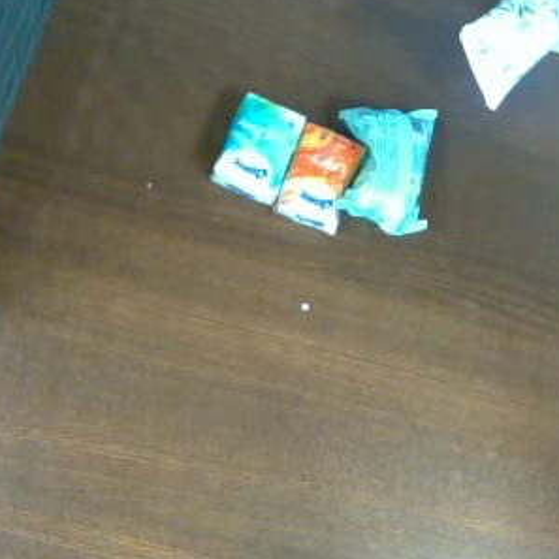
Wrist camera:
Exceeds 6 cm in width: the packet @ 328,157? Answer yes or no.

no

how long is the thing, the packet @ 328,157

about 7.4 cm

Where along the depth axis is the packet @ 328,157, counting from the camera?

about 46.9 cm

